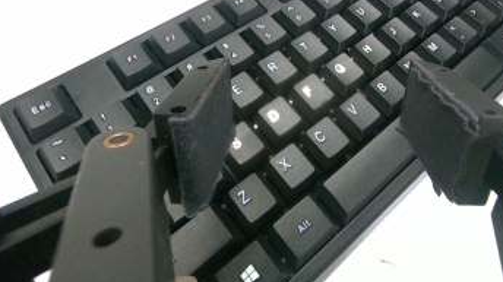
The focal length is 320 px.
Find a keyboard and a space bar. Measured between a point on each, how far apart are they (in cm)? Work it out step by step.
Keyboard: at (461, 3), depth ≈ 17.4 cm
Space bar: at (360, 180), depth ≈ 12.2 cm
Difference across the image ≈ 10.9 cm
Depth difference = 17.4 - 12.2 = 5.2 cm
Straight-line distance = √(difference across the image² + depth difference²) = √(10.9² + 5.2²) = 12.1 cm
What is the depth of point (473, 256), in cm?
13.0
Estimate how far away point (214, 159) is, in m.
0.088
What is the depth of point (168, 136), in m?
0.075
